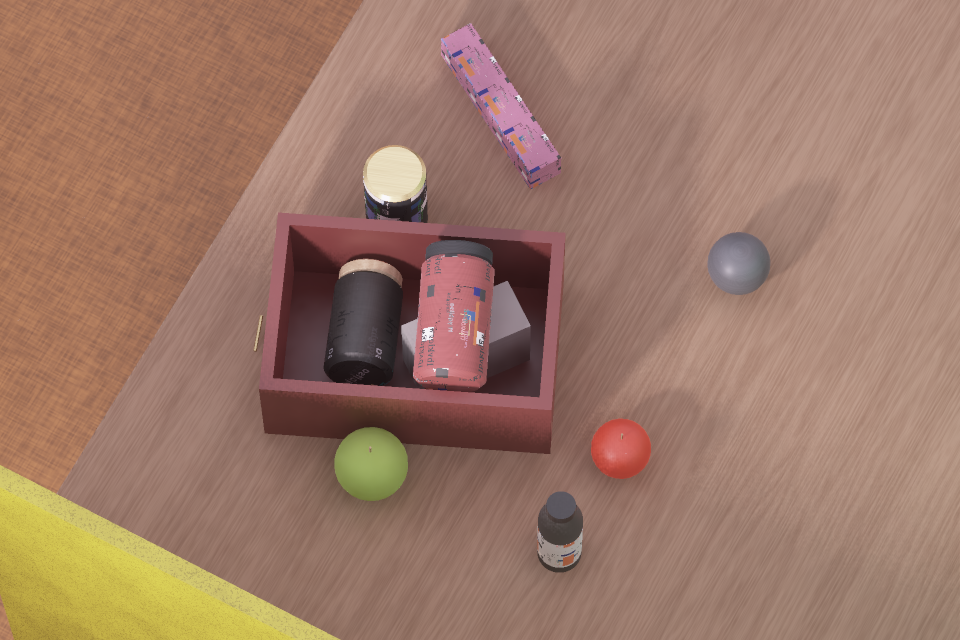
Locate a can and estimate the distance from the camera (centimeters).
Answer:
(395,185), 449.4 centimeters

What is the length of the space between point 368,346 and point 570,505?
288 millimetres

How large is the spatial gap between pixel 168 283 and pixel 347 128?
975 millimetres

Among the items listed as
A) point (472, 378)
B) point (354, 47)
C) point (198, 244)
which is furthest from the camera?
point (198, 244)

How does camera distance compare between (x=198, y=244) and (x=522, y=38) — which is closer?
(x=522, y=38)

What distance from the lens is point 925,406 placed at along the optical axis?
4.52 meters

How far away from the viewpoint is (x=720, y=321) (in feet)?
14.97

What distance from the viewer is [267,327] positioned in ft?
14.54

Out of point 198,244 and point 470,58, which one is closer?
point 470,58

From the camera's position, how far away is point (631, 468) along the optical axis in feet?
14.61

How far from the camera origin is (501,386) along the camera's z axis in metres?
4.53

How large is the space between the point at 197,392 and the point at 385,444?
0.749 ft

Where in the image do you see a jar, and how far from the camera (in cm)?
[454, 316], 439.2 cm

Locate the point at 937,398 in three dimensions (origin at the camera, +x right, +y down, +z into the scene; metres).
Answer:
(0.481, 0.082, 4.527)

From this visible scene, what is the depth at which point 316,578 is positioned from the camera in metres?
4.45

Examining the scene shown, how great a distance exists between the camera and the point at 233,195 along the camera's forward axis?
5.63 m

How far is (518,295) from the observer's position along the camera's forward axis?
457.3cm

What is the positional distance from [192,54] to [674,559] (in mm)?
1513

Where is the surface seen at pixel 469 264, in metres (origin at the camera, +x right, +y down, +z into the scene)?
(-0.011, -0.057, 4.410)
